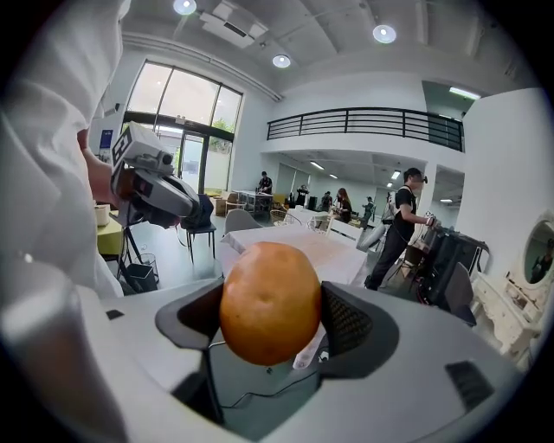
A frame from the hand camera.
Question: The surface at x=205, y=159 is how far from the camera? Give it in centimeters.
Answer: 380

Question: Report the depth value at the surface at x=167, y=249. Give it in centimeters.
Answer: 166

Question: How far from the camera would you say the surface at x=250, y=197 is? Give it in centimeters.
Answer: 392

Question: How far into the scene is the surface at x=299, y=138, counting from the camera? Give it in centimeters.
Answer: 387

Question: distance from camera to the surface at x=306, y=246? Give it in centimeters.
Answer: 82

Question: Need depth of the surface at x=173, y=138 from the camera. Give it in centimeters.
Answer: 295

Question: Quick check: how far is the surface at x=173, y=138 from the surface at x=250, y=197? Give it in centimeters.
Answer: 307

